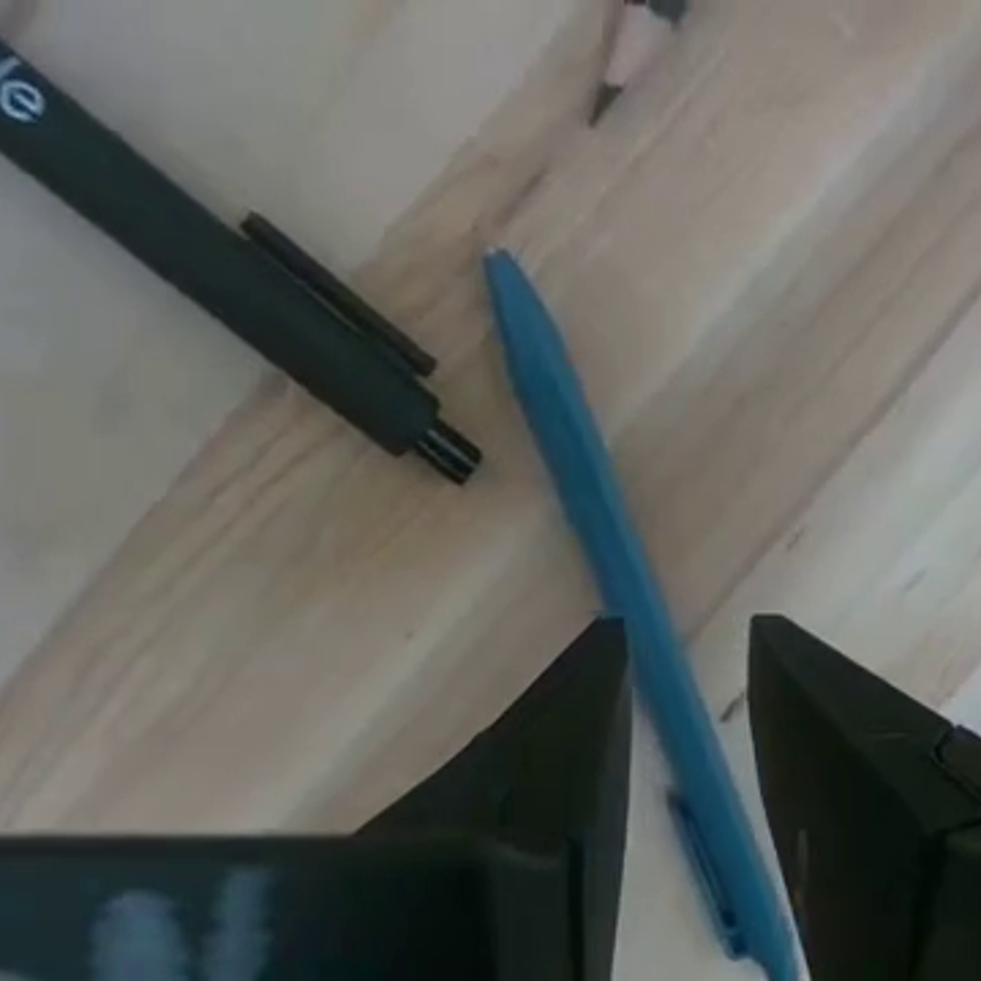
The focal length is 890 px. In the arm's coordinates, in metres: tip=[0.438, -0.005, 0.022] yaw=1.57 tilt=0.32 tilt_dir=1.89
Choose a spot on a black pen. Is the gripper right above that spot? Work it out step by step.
Black pen: at (143, 197)
Spot straight below the gripper: (621, 570)
Gap right in the image ≈ -0.060 m
Gap up in the image ≈ 0.053 m
Image right, in the arm's axes = (cos(yaw), sin(yaw)) = (cos(1.57), sin(1.57)) = (0.001, 1.000)
Image up, in the arm's axes = (-sin(yaw), cos(yaw)) = (-1.000, 0.001)
Move = gap right * image right + gap up * image up = -0.060 * (0.001, 1.000) + 0.053 * (-1.000, 0.001) = (-0.053, -0.060) m
New position = tip + move = (0.438, -0.005) + (-0.053, -0.060) = (0.385, -0.065) m
Length of the move = sqrt((-0.053)^2 + (-0.060)^2) = 0.080 m
Lined up (within 0.02 m)? 0.080 >= 0.02, so no
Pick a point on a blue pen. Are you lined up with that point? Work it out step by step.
Blue pen: at (617, 592)
Spot straight below the gripper: (621, 570)
Gap right in the image ≈ -0.001 m
Gap up in the image ≈ -0.004 m
Image right, in the arm's axes = (cos(yaw), sin(yaw)) = (cos(1.57), sin(1.57)) = (0.001, 1.000)
Image up, in the arm's axes = (-sin(yaw), cos(yaw)) = (-1.000, 0.001)
Move = gap right * image right + gap up * image up = -0.001 * (0.001, 1.000) + (-0.004) * (-1.000, 0.001) = (0.004, -0.001) m
New position = tip + move = (0.438, -0.005) + (0.004, -0.001) = (0.442, -0.006) m
Length of the move = sqrt(0.004^2 + (-0.001)^2) = 0.004 m
Lined up (within 0.02 m)? 0.004 < 0.02, so yes
